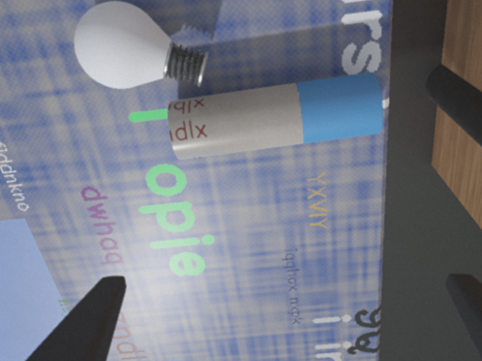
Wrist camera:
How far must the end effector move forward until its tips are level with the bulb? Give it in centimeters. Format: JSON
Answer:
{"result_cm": 5.3}
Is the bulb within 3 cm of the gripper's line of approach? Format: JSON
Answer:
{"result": false}
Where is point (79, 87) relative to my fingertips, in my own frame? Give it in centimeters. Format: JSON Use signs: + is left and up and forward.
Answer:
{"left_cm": 6.9, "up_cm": 1.8, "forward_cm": 7.8}
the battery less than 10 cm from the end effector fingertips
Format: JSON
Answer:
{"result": true}
